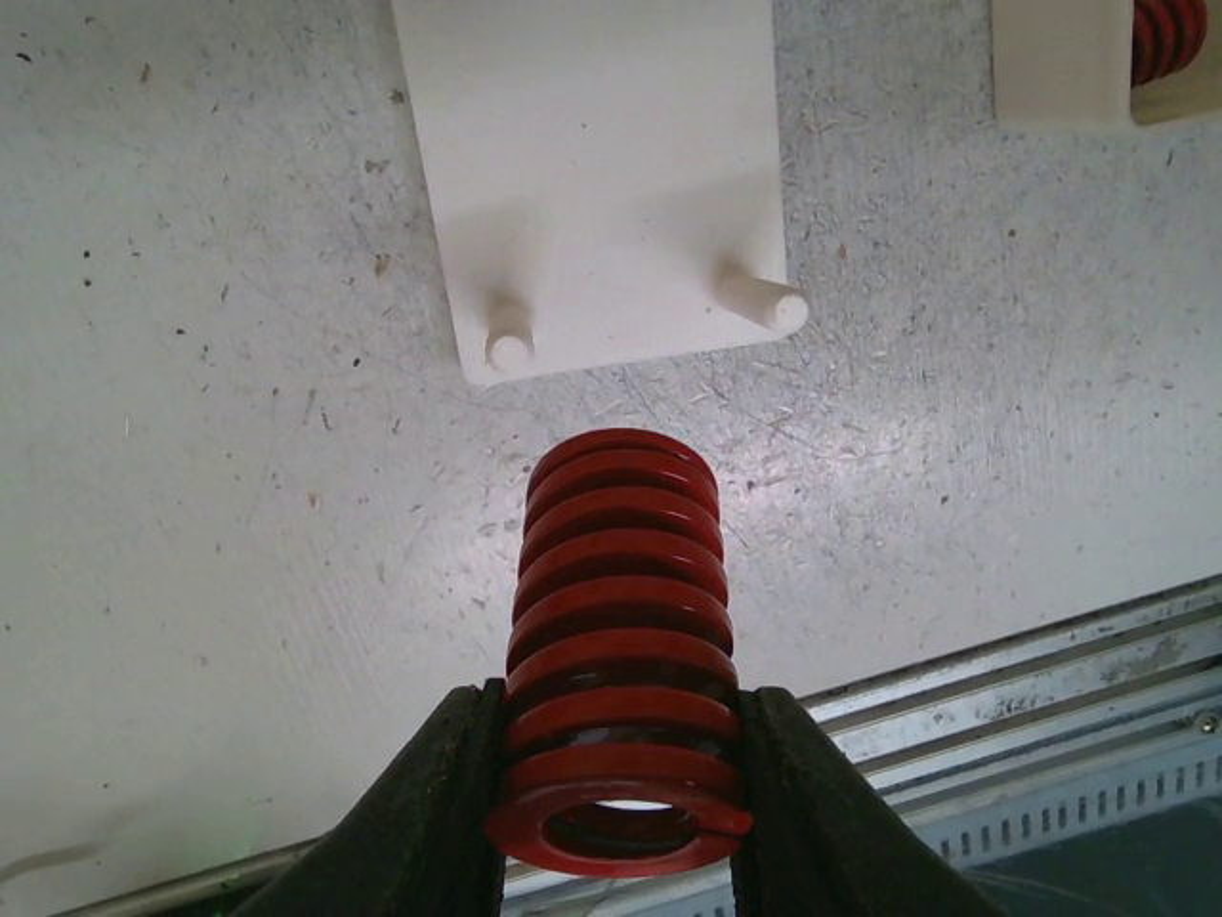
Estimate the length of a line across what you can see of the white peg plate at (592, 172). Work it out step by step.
True size ~ 12.0 cm
Edges: (427, 196), (778, 139)
Size in the image = sqrt((778 - 427)**2 + (196 - 139)**2) = 356 px
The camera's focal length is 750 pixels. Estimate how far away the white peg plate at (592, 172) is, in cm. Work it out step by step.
Depth = focal length * true size / size in the image = 750 * 12.0 / 356 = 25.3 cm
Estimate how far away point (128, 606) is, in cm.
28.9
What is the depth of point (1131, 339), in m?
0.307
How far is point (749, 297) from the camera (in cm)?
22.9
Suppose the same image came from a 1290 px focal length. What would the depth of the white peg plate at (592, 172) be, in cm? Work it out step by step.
Depth = focal length * true size / size in the image = 1290 * 12.0 / 356 = 43.5 cm
